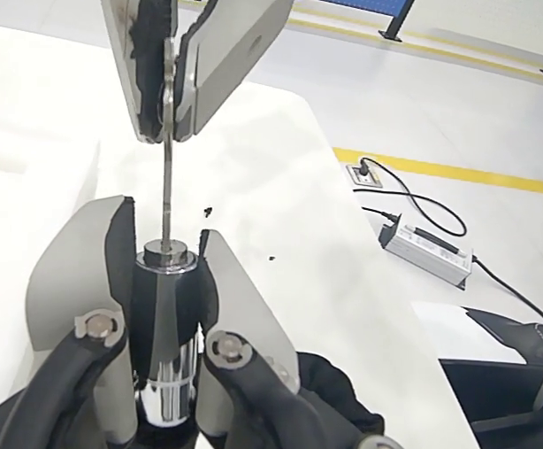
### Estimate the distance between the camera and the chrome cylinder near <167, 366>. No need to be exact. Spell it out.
eleven centimetres

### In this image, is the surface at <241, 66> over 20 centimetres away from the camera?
no

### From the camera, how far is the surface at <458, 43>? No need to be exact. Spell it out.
three hundred fifty centimetres

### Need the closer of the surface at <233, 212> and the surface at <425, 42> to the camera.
the surface at <233, 212>

